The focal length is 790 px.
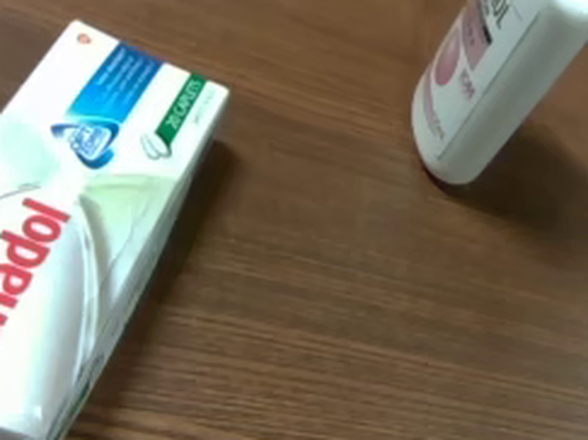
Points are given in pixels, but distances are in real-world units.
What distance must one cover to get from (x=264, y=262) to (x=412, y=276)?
0.168ft

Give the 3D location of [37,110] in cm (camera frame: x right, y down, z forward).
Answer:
(-6.8, -3.0, 22.8)

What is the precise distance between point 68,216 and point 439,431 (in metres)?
0.123

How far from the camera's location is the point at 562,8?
0.220 metres

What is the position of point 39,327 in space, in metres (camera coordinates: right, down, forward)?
(-0.058, 0.025, 0.197)

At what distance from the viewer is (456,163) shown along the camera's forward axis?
28.1cm

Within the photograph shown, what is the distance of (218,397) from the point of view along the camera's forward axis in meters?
0.225

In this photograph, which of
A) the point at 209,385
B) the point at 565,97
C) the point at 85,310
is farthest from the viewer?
the point at 565,97

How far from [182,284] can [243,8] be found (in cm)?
12.5

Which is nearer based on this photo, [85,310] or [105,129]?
[85,310]

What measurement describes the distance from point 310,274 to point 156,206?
0.190ft

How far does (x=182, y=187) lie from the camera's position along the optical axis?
235 millimetres

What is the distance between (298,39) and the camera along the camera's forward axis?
0.314m

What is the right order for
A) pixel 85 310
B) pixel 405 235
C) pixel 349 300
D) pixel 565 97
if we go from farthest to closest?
pixel 565 97, pixel 405 235, pixel 349 300, pixel 85 310

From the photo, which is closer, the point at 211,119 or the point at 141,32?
the point at 211,119

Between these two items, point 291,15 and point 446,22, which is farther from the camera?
point 446,22

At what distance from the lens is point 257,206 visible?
0.867 ft

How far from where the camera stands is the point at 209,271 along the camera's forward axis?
0.246 metres

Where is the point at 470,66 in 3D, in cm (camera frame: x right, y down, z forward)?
(5.9, -5.1, 25.5)

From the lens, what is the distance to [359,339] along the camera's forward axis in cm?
24.8

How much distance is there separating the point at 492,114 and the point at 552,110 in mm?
98

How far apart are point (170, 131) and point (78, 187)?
0.032 m

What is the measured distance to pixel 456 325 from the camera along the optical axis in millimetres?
261
